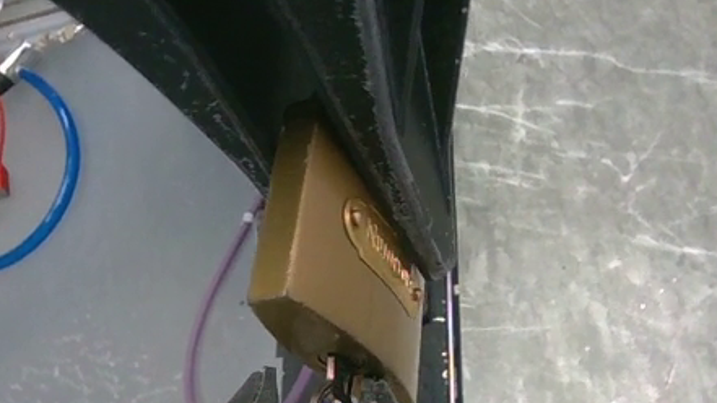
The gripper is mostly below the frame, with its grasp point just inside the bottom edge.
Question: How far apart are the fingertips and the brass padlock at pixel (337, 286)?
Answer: 30 mm.

